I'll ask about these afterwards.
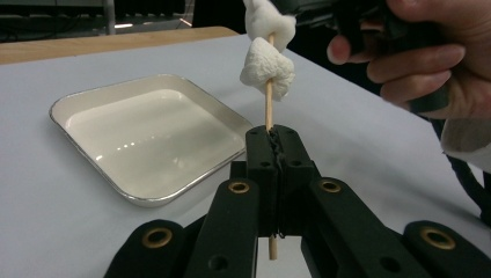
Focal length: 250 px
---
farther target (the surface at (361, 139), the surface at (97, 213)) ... surface at (361, 139)
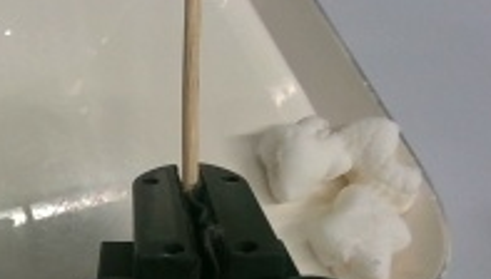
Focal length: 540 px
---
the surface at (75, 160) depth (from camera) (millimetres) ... 125
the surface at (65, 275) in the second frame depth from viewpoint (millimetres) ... 107
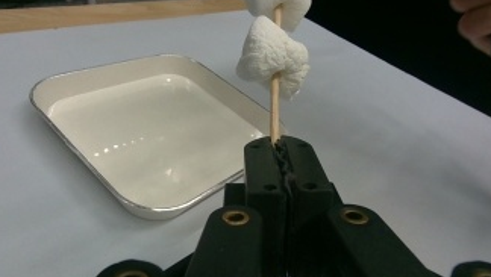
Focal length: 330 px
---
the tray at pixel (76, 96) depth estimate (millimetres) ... 260
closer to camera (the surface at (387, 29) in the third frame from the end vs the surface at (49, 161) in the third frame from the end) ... surface at (387, 29) in the third frame from the end
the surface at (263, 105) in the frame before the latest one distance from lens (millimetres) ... 177
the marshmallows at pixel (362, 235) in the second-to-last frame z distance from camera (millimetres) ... 146
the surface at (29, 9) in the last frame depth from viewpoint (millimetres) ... 395
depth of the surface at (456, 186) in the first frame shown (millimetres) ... 324
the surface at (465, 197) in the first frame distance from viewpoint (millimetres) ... 312
